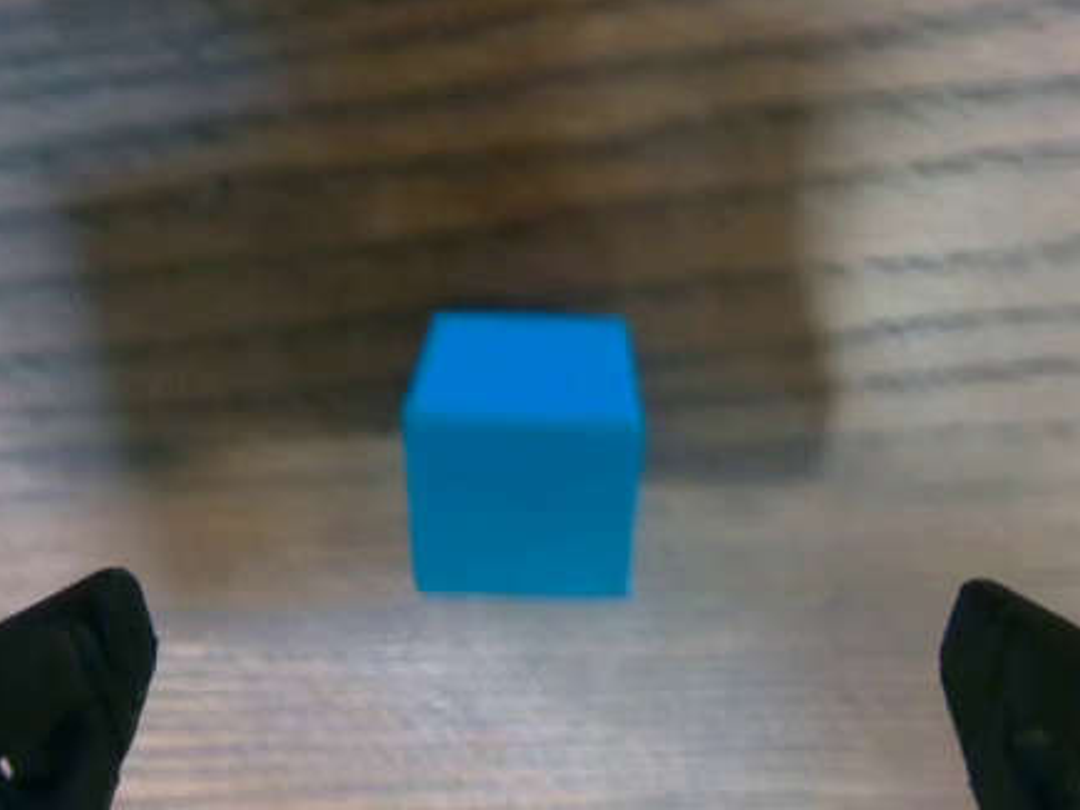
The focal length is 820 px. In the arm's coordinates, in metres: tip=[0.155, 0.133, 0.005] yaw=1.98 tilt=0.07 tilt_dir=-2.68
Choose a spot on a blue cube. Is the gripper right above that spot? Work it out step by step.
Blue cube: pixel (525, 448)
Going straight down, the gripper lands at: (545, 621)
Gap right in the picture ≈ -0.003 m
Gap up in the picture ≈ 0.025 m
Picture right, in the arm's axes = (cos(yaw), sin(yaw)) = (cos(1.98), sin(1.98)) = (-0.398, 0.917)
Picture up, in the arm's axes = (-sin(yaw), cos(yaw)) = (-0.917, -0.398)
Move = gap right × picture right + gap up × picture up = -0.003 × (-0.398, 0.917) + 0.025 × (-0.917, -0.398) = (-0.022, -0.013) m
New position = tip + move = (0.155, 0.133) + (-0.022, -0.013) = (0.133, 0.120) m
Distance to move = √((-0.022)² + (-0.013)²) = 0.026 m
Lined up (within 0.02 m)? 0.026 ≥ 0.02, so no
